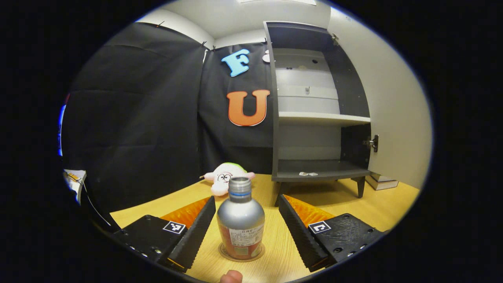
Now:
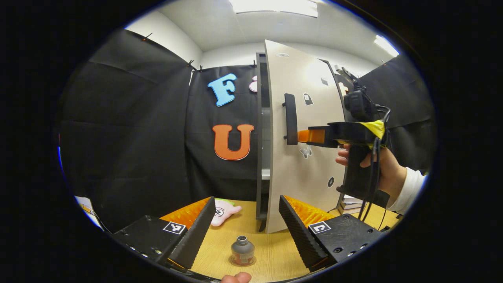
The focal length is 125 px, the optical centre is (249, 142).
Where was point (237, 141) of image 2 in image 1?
[253, 106]
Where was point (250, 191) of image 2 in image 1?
[266, 159]
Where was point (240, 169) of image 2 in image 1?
[255, 135]
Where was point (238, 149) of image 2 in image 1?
[254, 114]
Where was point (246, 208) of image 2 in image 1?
[260, 180]
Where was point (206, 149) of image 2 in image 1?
[220, 116]
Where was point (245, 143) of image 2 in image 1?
[261, 107]
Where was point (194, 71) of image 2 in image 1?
[207, 51]
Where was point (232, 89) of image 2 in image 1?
[246, 61]
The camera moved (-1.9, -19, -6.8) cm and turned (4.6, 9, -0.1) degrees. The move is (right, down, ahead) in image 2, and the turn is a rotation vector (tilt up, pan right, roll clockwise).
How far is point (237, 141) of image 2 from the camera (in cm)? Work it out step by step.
Match in image 1: (253, 106)
Lens distortion: too large to triangulate
Depth by eye ≈ 84.3 cm
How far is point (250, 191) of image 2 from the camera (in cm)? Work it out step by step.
Match in image 1: (266, 159)
Lens distortion: too large to triangulate
Depth by eye ≈ 80.8 cm
